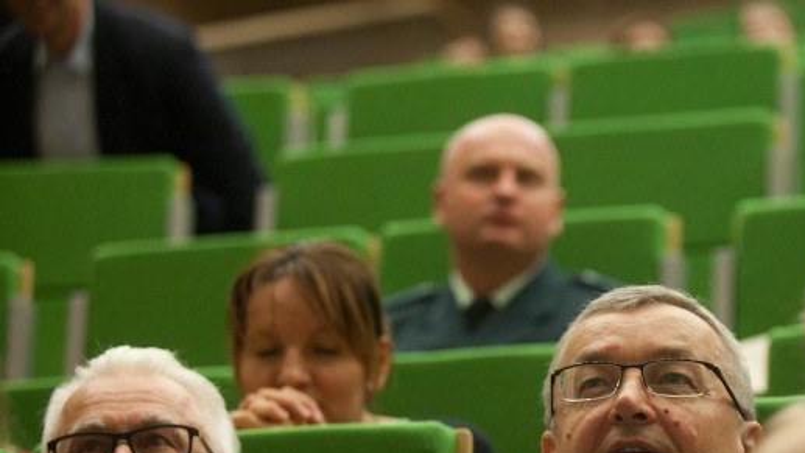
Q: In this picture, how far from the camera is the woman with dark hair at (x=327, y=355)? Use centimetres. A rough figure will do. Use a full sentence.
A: The woman with dark hair at (x=327, y=355) lies at roughly 299 centimetres from the camera.
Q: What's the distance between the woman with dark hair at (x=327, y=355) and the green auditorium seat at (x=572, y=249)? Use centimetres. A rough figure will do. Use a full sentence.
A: From the woman with dark hair at (x=327, y=355) to the green auditorium seat at (x=572, y=249) it is 81 centimetres.
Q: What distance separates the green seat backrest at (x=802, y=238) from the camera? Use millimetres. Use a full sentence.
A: Measured from the camera, the green seat backrest at (x=802, y=238) is 3650 millimetres away.
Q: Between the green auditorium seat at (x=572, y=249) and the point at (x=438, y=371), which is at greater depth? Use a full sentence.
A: In this photo, of the green auditorium seat at (x=572, y=249) and the point at (x=438, y=371), the more distant one is the green auditorium seat at (x=572, y=249).
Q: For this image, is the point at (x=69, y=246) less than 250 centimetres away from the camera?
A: no
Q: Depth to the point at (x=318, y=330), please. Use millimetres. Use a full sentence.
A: From the viewpoint of this photo, the point at (x=318, y=330) is 2990 millimetres away.
